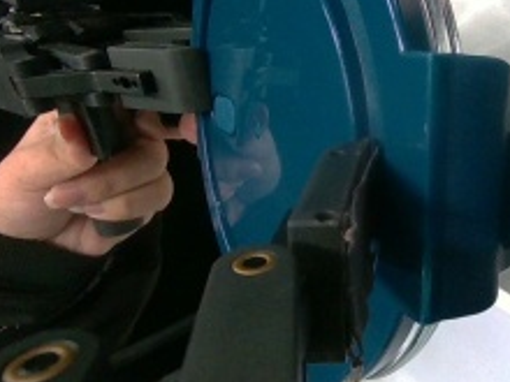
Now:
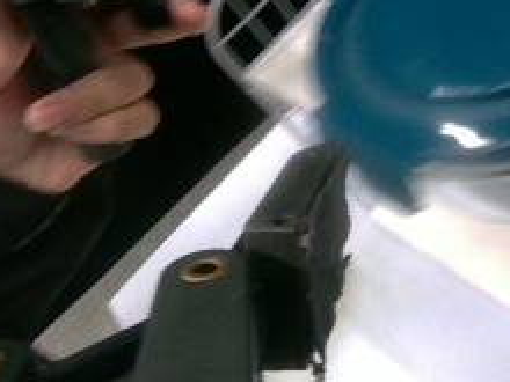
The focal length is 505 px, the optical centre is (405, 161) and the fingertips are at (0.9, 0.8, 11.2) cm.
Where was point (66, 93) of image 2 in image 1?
[86, 177]
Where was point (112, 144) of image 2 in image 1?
[121, 221]
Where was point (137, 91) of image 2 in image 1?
[145, 177]
